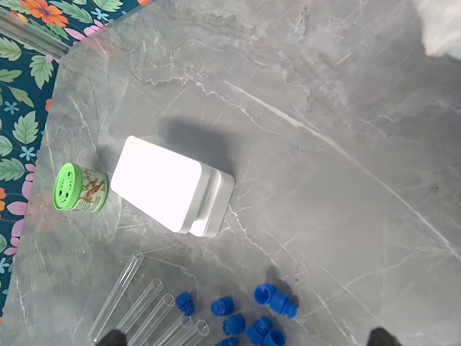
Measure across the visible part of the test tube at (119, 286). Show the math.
Actual size ≈ 14.5 cm
Opposite edges: (90, 340), (139, 252)
Size in the image = √((139 - 90)² + (340 - 252)²) = 101 px
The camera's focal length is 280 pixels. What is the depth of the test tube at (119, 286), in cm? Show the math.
Depth = focal length × actual size / size in the image = 280 × 14.5 / 101 = 40.2 cm
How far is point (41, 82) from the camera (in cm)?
71.2
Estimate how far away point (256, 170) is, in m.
0.290
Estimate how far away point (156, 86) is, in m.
0.431
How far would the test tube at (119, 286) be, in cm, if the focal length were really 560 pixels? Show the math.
Depth = focal length × actual size / size in the image = 560 × 14.5 / 101 = 80.4 cm
